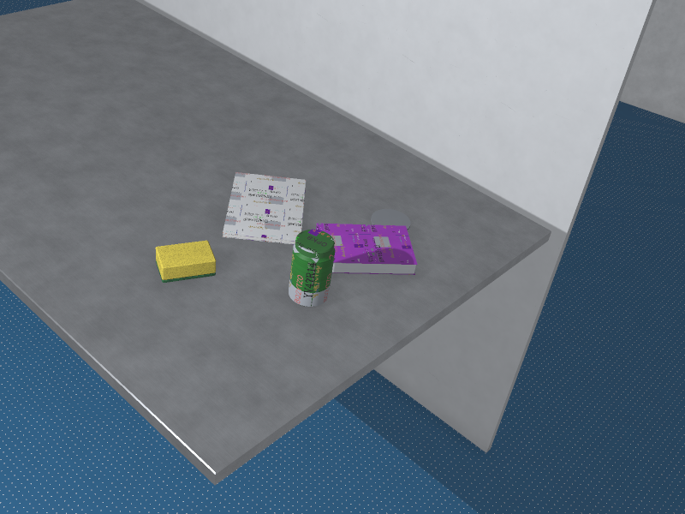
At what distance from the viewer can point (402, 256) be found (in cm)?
158.0

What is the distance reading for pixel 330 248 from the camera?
1402 millimetres

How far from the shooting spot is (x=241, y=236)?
160.2cm

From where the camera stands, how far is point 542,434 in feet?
7.833

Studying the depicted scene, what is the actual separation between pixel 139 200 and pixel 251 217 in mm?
237

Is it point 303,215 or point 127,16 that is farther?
point 127,16

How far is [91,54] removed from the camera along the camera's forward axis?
2158mm

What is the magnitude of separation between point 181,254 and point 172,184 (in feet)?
0.958

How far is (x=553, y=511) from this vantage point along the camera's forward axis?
85.76 inches

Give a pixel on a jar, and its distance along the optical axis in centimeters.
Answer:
(312, 267), 140.6 centimeters

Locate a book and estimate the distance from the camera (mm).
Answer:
[371, 248], 1588 mm

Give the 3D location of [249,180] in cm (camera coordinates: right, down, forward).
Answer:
(-20.3, -16.8, 175.7)

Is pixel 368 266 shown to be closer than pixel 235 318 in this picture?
No

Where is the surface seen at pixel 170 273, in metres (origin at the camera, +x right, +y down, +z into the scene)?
(-0.313, 0.030, 1.464)

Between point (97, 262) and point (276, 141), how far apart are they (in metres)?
0.593

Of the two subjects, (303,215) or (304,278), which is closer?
(304,278)

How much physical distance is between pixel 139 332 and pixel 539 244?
34.47 inches

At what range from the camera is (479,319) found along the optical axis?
211.9 cm

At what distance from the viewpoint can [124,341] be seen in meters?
1.345
